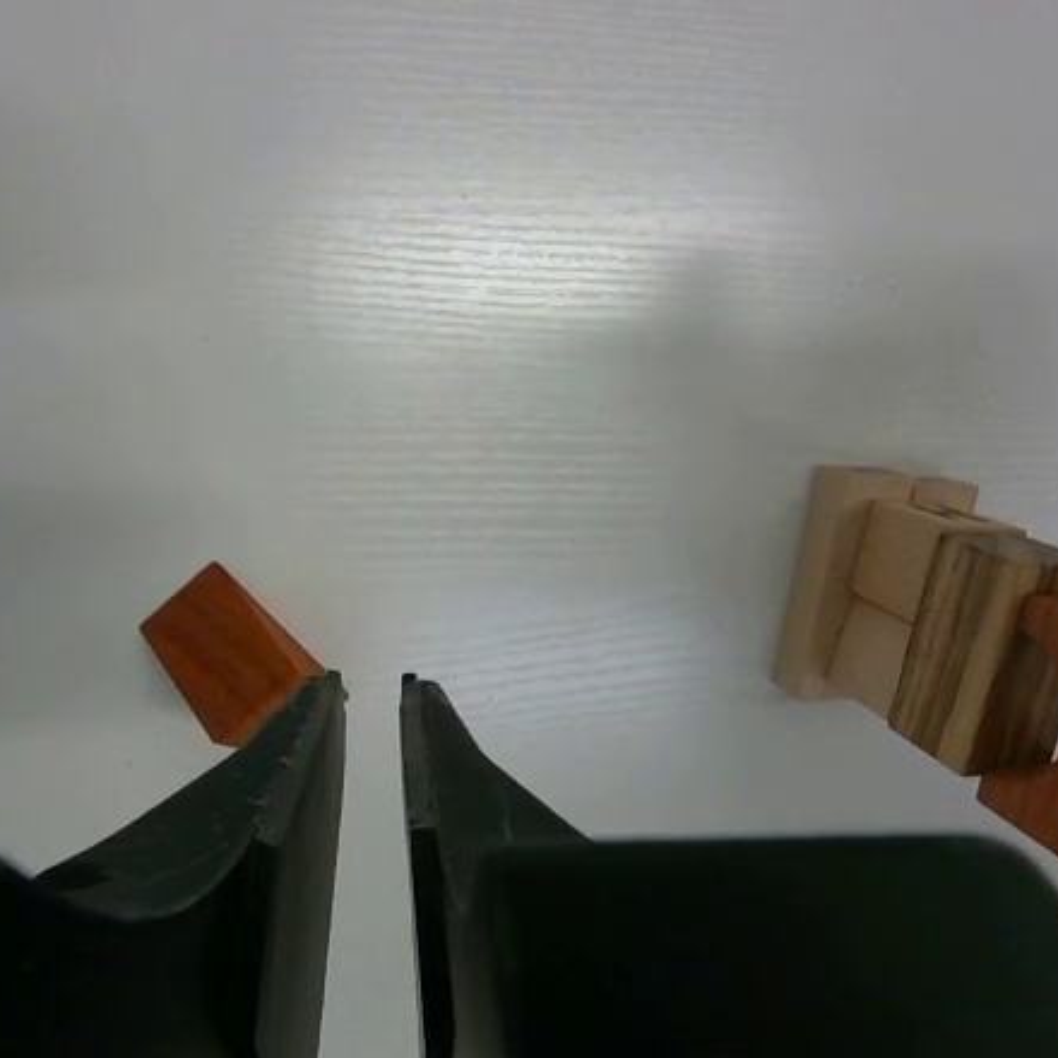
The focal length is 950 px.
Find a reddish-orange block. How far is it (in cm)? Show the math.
Position in the image: (234, 662)
Edge pixels: (182, 693), (269, 613)
Size in pixels = √((269 − 182)² + (693 − 613)²) = 118 px
Actual size ≈ 3.2 cm
Depth = focal length × actual size ÷ size in pixels = 950 × 3.2 ÷ 118 = 25.8 cm
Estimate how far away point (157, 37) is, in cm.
21.8
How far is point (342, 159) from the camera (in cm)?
23.5
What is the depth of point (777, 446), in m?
0.288
